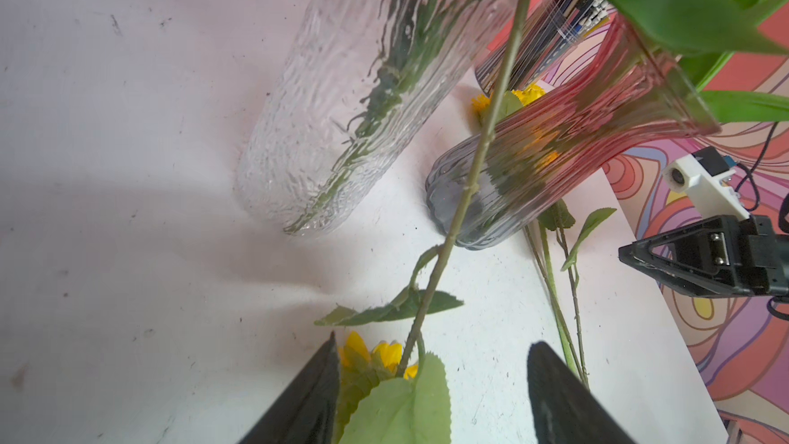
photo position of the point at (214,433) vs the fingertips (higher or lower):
Lower
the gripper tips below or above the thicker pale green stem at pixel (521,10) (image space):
Below
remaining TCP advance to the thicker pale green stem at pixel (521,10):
5.4 centimeters
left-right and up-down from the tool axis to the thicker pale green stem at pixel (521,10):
Right 3.0 centimeters, up 9.2 centimeters
